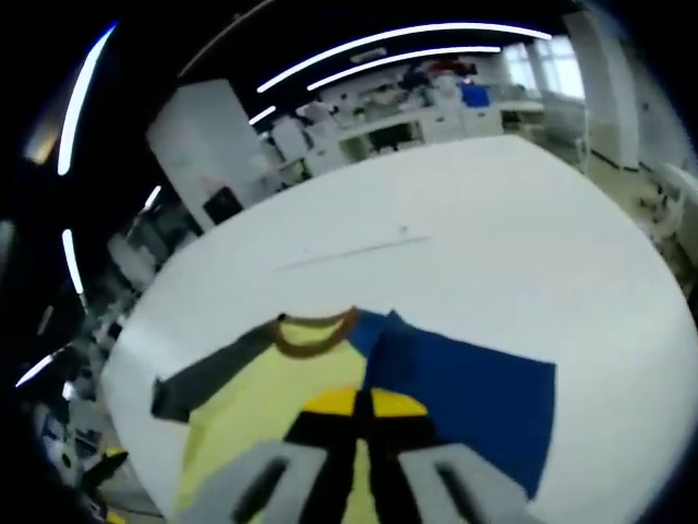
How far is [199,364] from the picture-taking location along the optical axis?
0.340 metres

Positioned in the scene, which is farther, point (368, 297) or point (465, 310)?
point (368, 297)

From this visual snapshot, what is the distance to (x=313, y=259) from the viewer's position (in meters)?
0.436

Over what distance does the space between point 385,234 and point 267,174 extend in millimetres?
2368

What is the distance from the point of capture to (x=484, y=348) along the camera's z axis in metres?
0.195

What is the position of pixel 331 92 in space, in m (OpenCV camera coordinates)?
(-0.724, -4.890, 4.394)

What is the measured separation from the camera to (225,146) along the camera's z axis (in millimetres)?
2036

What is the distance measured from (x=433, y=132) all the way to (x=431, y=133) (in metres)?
0.024

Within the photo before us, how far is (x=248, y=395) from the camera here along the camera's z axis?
10.04 inches

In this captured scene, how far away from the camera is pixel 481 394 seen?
0.157 m

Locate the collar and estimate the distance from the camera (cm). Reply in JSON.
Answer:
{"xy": [315, 331], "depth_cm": 29.4}

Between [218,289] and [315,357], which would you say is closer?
[315,357]

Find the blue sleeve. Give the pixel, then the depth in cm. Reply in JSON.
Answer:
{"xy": [462, 388], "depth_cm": 17.1}

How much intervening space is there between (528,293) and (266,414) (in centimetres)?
34.3

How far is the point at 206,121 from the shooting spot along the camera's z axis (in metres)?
1.729

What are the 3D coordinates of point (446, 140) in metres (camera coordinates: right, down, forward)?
(0.817, -1.317, 1.731)

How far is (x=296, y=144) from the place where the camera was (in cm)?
195.5

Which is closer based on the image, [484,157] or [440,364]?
[440,364]

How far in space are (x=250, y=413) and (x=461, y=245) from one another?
374mm
